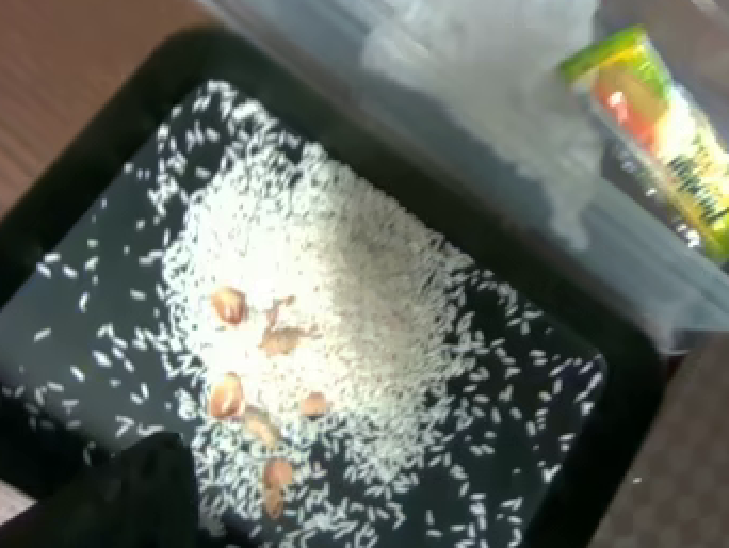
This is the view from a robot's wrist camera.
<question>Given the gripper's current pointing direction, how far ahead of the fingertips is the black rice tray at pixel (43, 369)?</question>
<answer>Around 15.7cm to go.</answer>
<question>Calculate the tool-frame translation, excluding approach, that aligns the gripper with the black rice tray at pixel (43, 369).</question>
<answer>It's 17.5cm left and 10.8cm down in the gripper's frame.</answer>
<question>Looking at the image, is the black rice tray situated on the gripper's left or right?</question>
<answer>I'm going with left.</answer>
